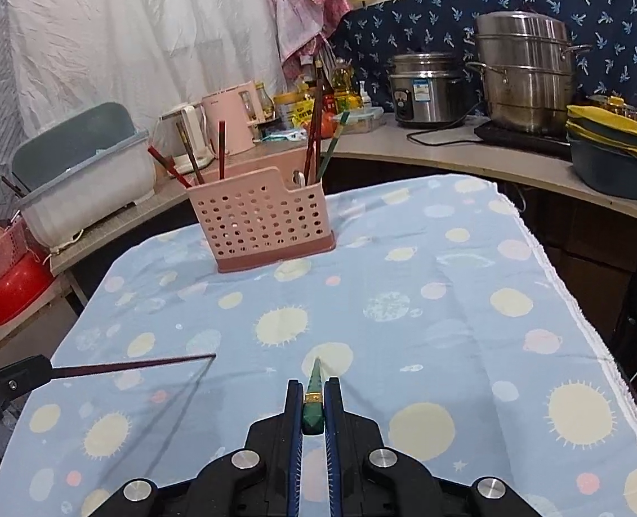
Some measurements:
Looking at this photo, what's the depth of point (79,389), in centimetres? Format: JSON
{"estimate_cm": 36.2}
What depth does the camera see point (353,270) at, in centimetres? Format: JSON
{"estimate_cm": 45.4}
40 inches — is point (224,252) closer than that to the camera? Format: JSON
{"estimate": true}
